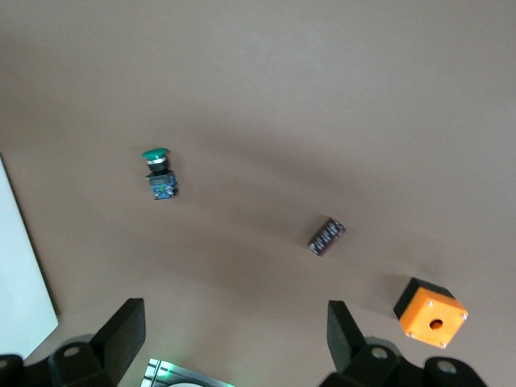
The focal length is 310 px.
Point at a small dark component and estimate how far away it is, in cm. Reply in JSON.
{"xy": [326, 237], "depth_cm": 51.0}
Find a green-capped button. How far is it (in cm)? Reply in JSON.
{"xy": [159, 173], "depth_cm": 49.9}
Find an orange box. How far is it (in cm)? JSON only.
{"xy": [431, 312], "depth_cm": 49.6}
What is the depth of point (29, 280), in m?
0.558
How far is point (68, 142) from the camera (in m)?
0.514
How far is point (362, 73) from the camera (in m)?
0.453
